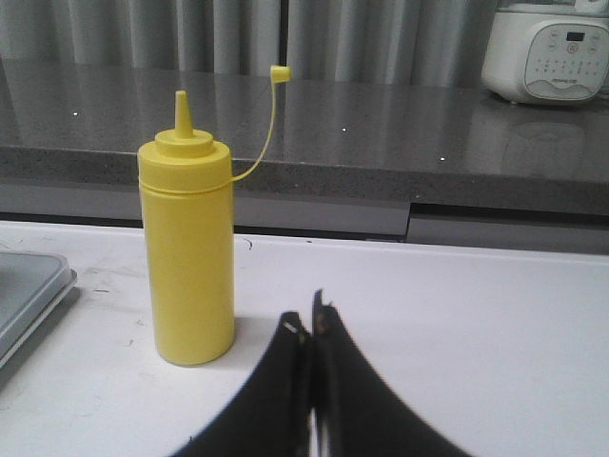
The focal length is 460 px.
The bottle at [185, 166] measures 0.059 meters across.
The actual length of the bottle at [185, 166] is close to 0.199 meters.
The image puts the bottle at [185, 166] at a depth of 0.289 meters.
